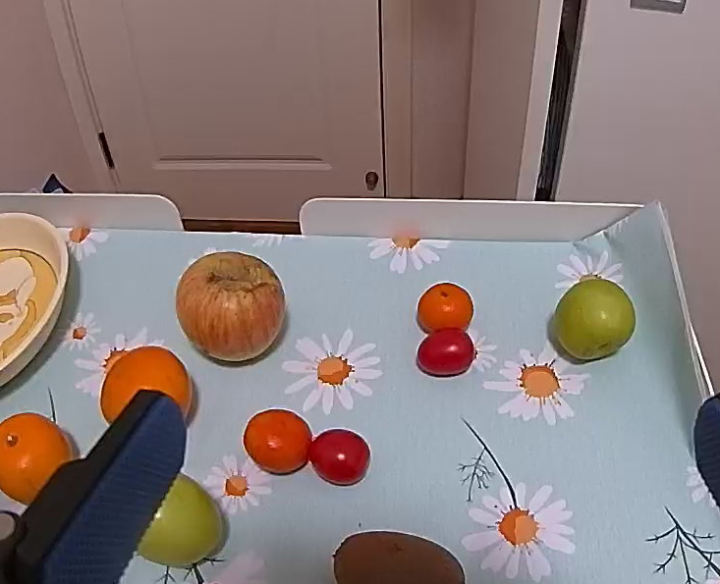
- So how far away from us is the spot at column 56, row 513 in this picture, in inches? Tell me briefly.
- It's about 3.0 inches away.
- Checking: how far is the spot at column 619, row 49 from my camera right now, in inches? Tell me briefly.
- Its depth is about 16.0 inches.
- The spot at column 56, row 513 is how far from the spot at column 192, row 452, in inches? Tell me briefly.
- 11.5 inches or so.
- Give an estimate of the distance between the spot at column 613, row 184 and the spot at column 675, row 196. (Unit: inches) Tell me briefly.
- Approximately 2.7 inches.
- Based on this photo, what's the distance between the spot at column 263, row 37 and the spot at column 619, row 49, in inches? Tell me briefly.
- That's roughly 39.3 inches.
- what is distance of the spot at column 613, row 184 to the camera
(Unit: inches) Tell me briefly.
- That's 19.7 inches.
